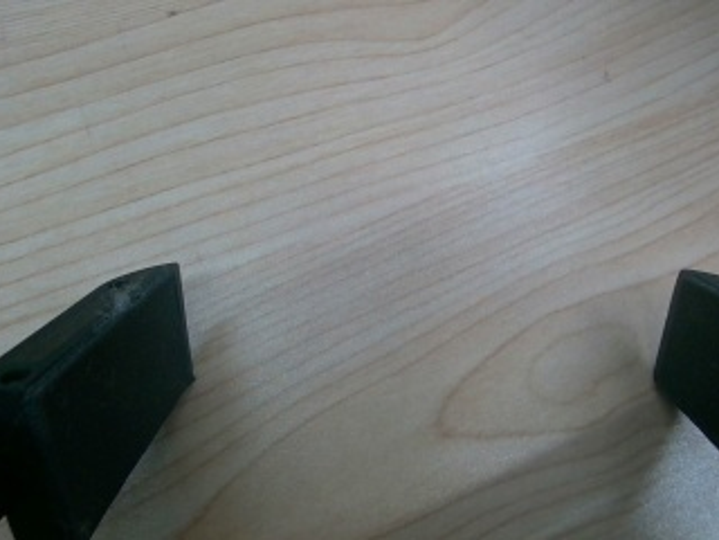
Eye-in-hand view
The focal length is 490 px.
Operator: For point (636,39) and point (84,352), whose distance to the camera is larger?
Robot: point (636,39)
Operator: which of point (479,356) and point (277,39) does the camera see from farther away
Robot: point (277,39)
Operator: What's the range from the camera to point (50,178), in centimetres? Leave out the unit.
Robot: 11.9
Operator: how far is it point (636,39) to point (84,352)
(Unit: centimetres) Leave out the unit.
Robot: 15.3
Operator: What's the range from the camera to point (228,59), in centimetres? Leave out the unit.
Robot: 13.4
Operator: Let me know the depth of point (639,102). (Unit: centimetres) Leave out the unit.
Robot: 12.4
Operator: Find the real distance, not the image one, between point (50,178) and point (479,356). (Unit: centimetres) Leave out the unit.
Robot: 10.8
